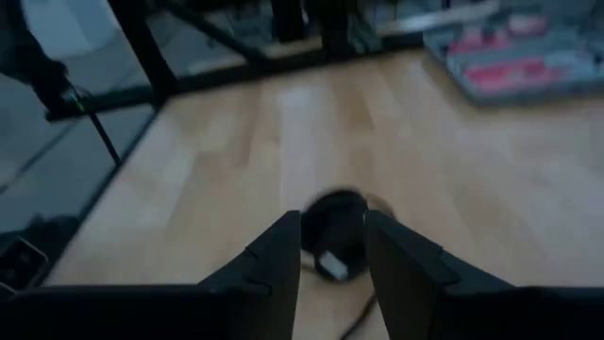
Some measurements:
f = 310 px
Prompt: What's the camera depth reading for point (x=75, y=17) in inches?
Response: Approximately 148.3 inches.

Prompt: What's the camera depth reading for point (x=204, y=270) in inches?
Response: Approximately 11.2 inches.

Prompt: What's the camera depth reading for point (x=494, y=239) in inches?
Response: Approximately 10.0 inches.

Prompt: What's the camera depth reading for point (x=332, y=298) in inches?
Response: Approximately 9.5 inches.

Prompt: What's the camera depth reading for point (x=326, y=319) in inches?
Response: Approximately 9.0 inches.

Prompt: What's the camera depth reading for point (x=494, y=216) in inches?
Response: Approximately 10.6 inches.

